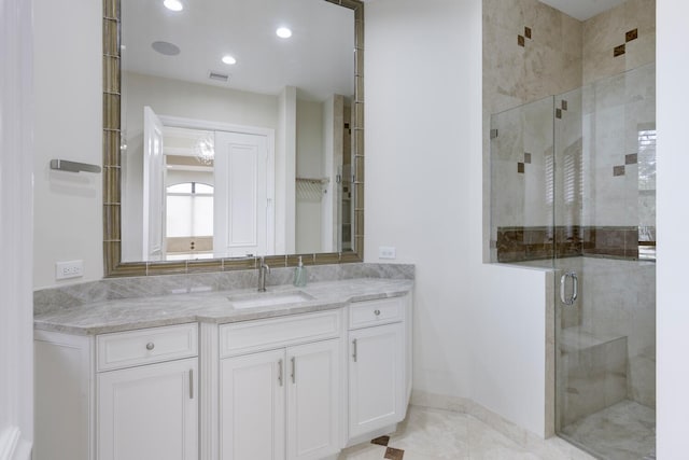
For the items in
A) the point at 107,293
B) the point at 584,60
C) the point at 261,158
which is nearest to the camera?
the point at 107,293

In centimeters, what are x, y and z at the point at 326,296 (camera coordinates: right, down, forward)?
(-10, 38, 196)

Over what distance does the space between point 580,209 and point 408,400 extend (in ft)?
5.71

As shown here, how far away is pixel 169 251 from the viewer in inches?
80.2

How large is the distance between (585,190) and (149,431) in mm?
2837

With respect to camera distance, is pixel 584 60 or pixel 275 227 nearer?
pixel 275 227

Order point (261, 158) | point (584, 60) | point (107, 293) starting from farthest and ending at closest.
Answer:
point (584, 60) → point (261, 158) → point (107, 293)

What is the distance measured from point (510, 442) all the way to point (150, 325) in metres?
2.13

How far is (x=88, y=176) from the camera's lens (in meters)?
1.76

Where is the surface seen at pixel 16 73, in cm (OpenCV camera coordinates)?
(-67, -32, 71)

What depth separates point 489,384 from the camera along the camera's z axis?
2.31 metres

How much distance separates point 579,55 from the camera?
3068 millimetres

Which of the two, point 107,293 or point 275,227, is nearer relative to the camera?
point 107,293

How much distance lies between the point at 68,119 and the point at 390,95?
76.3 inches

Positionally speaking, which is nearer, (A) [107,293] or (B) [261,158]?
(A) [107,293]

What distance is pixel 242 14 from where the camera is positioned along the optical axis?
2225 mm

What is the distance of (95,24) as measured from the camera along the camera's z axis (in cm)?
179

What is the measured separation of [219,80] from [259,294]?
53.3 inches

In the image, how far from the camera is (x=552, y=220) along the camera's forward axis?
95.2 inches

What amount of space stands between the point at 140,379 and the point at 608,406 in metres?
2.73

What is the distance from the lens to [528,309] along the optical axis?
210 cm

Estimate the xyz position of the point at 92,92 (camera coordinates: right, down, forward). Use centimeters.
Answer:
(-129, -70, 178)

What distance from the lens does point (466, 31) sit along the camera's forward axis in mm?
2408
